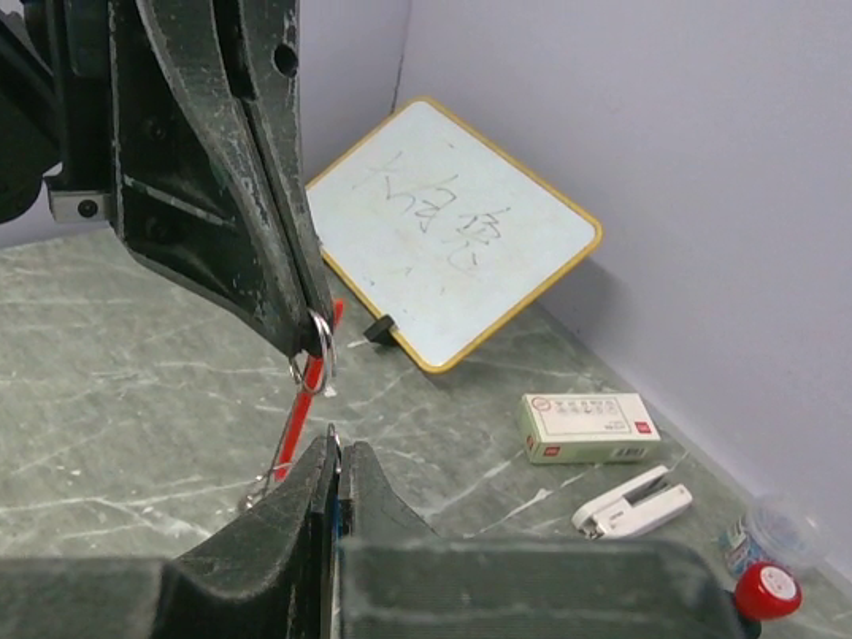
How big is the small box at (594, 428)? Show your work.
Actual span ≈ 11.8 cm
Edge pixels: (522, 428), (656, 428)
Span in the image = 656 − 522 = 134 px
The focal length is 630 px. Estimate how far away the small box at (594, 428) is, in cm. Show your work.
Depth = focal length × actual span ÷ span in the image = 630 × 11.8 ÷ 134 = 55.5 cm
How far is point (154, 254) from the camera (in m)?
0.195
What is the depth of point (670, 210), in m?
0.564
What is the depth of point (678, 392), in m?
0.617
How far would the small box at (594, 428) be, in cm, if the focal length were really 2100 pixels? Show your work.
Depth = focal length × actual span ÷ span in the image = 2100 × 11.8 ÷ 134 = 184.9 cm
